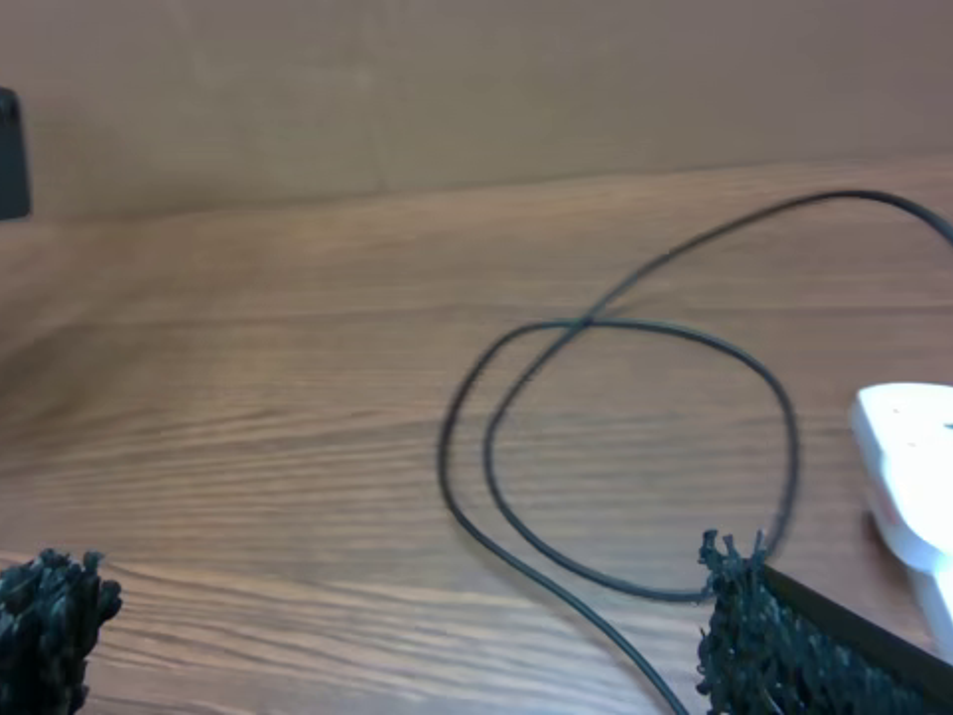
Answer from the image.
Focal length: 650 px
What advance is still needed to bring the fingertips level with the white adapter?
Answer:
0.196 m
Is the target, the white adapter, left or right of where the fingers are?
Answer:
right
